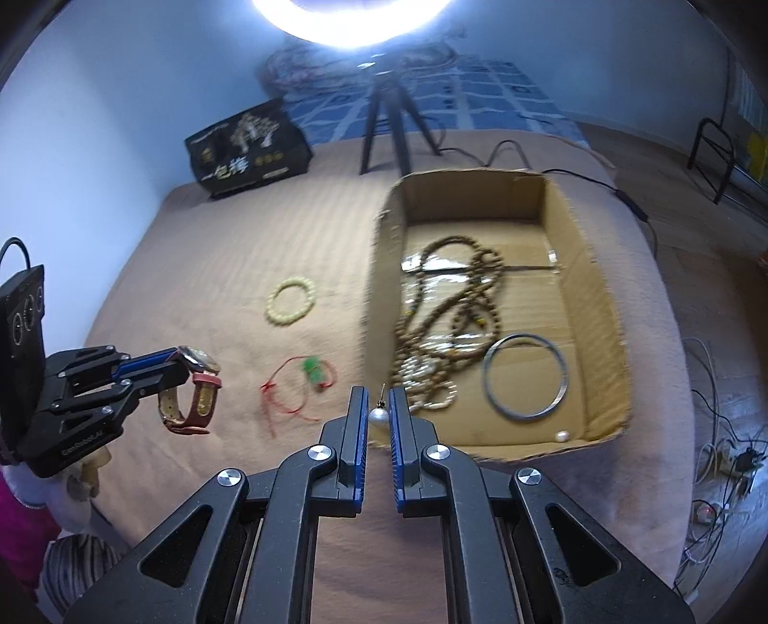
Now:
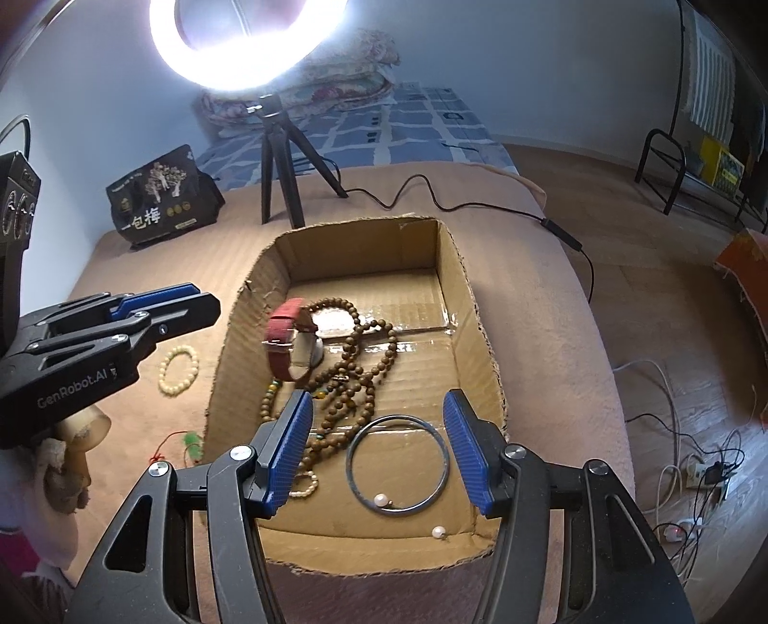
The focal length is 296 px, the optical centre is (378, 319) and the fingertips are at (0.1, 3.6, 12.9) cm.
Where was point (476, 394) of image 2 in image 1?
[589, 316]
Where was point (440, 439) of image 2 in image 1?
[559, 356]
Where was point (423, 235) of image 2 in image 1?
[531, 189]
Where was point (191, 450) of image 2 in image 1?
[311, 374]
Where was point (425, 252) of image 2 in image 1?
[529, 205]
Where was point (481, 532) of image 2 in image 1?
[592, 437]
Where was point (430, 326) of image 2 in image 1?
[540, 264]
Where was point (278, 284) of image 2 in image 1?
[402, 220]
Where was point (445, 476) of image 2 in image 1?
[564, 387]
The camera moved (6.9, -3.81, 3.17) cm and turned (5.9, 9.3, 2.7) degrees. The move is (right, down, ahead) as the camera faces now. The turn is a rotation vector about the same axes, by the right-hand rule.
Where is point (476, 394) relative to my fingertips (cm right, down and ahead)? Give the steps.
In image 1: (589, 316)
Lens distortion: too large to triangulate
Depth ≈ 18.1 cm
Right of the camera ≈ 6.4 cm
Down from the camera ≈ 4.9 cm
From the fingertips = (right, down, depth) - fingertips = (6.4, 4.9, 18.1) - (0.1, 3.6, 12.9) = (6.3, 1.3, 5.2) cm
Between the fingers? no
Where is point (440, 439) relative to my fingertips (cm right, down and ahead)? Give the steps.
In image 1: (559, 356)
Lens distortion: too large to triangulate
Depth ≈ 18.8 cm
Right of the camera ≈ 4.3 cm
Down from the camera ≈ 8.3 cm
From the fingertips = (right, down, depth) - fingertips = (4.3, 8.3, 18.8) - (0.1, 3.6, 12.9) = (4.2, 4.7, 5.9) cm
Between the fingers? no
